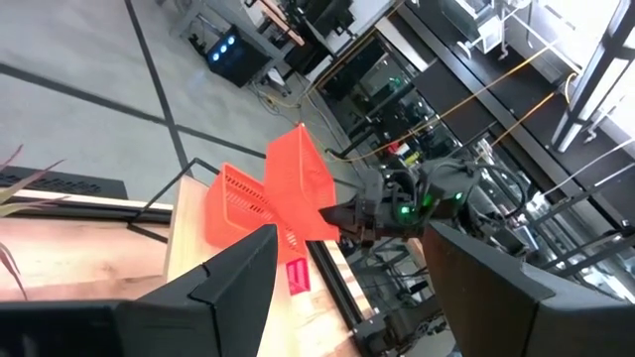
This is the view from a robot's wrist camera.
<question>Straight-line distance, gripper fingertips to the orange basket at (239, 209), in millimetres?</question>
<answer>Approximately 425 millimetres.</answer>
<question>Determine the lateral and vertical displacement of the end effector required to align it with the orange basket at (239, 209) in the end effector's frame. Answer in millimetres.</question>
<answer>Left 140 millimetres, down 161 millimetres.</answer>
